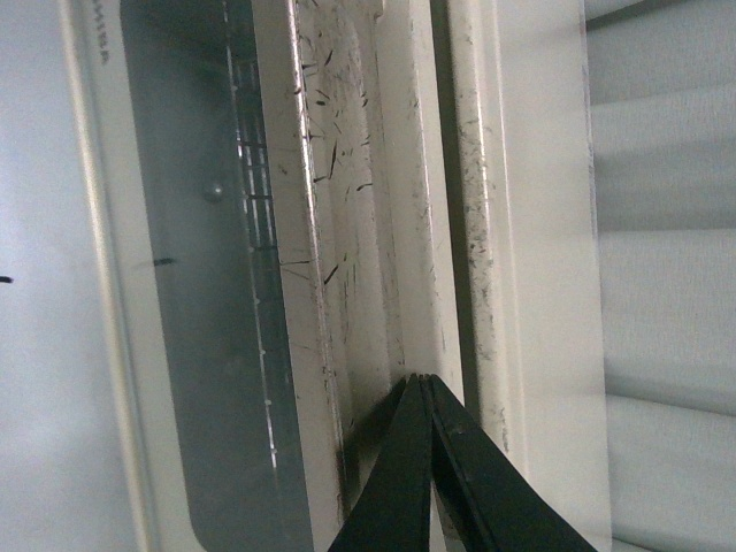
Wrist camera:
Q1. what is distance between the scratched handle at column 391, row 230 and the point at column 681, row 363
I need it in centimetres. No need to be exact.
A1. About 24 cm.

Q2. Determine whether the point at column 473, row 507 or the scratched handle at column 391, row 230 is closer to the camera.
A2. The point at column 473, row 507.

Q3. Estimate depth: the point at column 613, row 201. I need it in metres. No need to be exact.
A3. About 0.27 m.

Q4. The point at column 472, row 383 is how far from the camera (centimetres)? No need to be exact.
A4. About 11 cm.

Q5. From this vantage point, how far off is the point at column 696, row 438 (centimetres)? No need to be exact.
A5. About 25 cm.

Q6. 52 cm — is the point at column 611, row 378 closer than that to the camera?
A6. Yes.

